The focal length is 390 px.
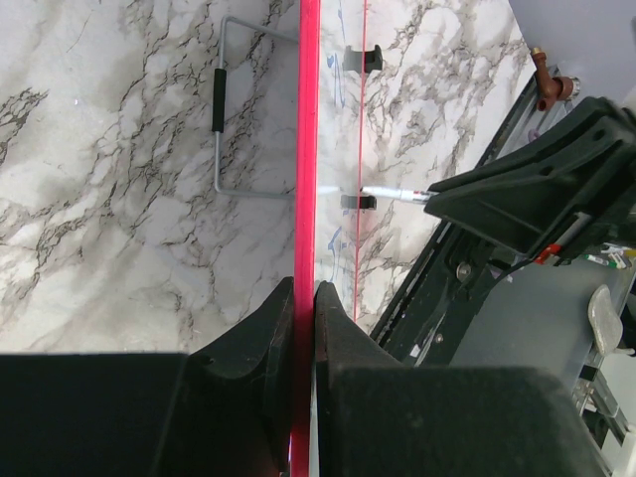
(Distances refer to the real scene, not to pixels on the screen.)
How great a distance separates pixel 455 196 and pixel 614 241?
10.7 centimetres

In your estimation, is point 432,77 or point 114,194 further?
point 432,77

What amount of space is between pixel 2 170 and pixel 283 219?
217 mm

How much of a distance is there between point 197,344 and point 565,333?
27.83 inches

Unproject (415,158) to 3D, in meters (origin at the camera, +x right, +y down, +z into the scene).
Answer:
(0.117, -0.105, 0.479)

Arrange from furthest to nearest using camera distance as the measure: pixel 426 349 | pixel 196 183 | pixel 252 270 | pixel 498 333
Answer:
pixel 498 333 → pixel 426 349 → pixel 252 270 → pixel 196 183

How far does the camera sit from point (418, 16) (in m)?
0.465

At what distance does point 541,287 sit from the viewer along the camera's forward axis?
0.671 metres

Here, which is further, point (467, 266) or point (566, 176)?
point (467, 266)

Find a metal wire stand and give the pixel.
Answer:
[221, 119]

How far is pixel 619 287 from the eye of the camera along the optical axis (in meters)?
0.858

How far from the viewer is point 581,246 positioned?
9.99 inches

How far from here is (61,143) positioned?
0.275 meters

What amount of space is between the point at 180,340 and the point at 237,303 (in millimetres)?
58

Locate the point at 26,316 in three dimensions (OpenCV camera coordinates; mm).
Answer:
(-208, 52, 271)

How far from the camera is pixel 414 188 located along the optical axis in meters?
0.482

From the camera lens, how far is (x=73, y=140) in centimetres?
27.9

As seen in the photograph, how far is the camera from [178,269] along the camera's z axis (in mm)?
328
